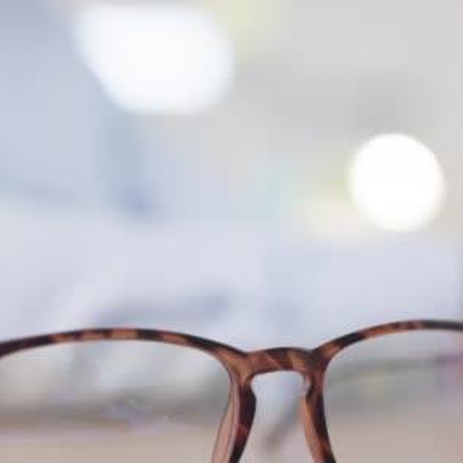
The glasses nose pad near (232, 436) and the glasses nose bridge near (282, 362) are 2 cm apart.
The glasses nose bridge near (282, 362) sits 30 cm from the camera.
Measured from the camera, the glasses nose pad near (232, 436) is 30 cm away.
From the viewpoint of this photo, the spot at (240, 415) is 30 cm away.
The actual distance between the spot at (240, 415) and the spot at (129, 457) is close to 5 cm.
